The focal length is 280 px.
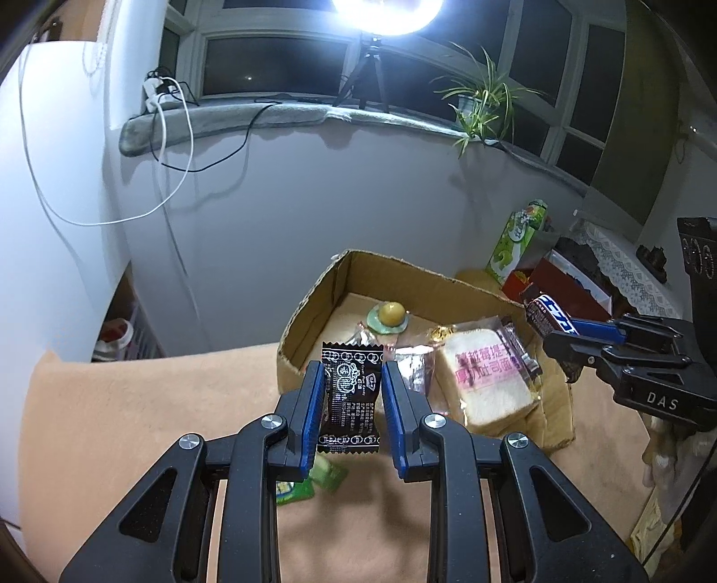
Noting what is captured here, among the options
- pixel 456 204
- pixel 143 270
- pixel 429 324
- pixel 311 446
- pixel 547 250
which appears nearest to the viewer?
pixel 311 446

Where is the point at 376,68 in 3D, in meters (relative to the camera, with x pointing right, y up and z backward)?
(0.051, 0.516, -0.459)

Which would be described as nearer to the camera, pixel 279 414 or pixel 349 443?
pixel 279 414

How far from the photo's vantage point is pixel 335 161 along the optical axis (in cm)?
53.1

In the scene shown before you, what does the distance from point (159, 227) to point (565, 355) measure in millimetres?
699

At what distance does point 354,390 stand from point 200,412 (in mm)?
163

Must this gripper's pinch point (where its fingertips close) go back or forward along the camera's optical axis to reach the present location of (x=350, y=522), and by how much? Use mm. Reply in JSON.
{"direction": "forward", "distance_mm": 23}

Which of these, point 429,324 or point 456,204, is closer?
point 429,324

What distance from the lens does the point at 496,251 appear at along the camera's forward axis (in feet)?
2.871

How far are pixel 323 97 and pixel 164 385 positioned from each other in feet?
4.238

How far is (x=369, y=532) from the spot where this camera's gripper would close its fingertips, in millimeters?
139

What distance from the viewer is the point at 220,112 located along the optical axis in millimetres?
383

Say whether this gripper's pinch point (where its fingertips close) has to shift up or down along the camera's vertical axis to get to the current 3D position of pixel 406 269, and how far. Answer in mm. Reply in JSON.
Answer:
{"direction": "up", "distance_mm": 66}

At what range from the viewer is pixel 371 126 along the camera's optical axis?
498 mm

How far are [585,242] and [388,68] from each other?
3.531ft

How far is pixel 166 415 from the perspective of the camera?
182mm

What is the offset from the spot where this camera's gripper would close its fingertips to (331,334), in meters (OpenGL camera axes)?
(-0.023, -0.003, -0.151)

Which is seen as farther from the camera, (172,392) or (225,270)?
(225,270)

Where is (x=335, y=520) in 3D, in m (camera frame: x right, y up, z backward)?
(-0.013, -0.163, -0.153)

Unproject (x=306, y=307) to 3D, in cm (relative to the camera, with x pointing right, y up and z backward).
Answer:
(-4.0, -0.8, -22.9)

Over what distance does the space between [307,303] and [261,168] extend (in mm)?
404

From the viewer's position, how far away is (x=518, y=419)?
0.684ft

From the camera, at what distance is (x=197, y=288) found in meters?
0.626

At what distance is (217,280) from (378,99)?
0.587m

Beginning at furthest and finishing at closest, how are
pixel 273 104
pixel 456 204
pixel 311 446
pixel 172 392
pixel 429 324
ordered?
pixel 456 204 > pixel 273 104 > pixel 429 324 > pixel 172 392 > pixel 311 446

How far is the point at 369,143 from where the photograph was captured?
523 millimetres

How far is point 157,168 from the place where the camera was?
1.328 ft
